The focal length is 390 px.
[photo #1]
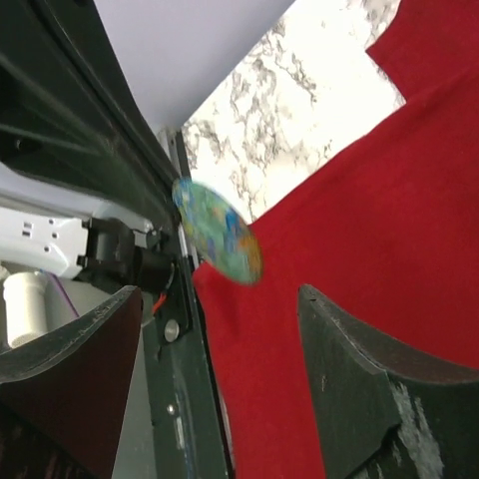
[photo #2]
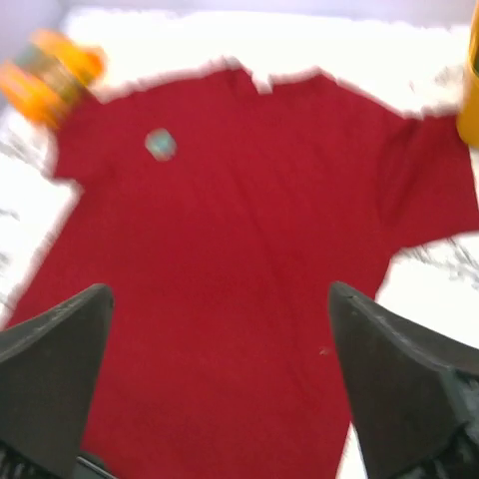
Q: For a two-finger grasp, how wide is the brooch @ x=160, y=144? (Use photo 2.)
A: 43 millimetres
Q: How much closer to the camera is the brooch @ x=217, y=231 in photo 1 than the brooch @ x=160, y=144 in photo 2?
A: 500 millimetres
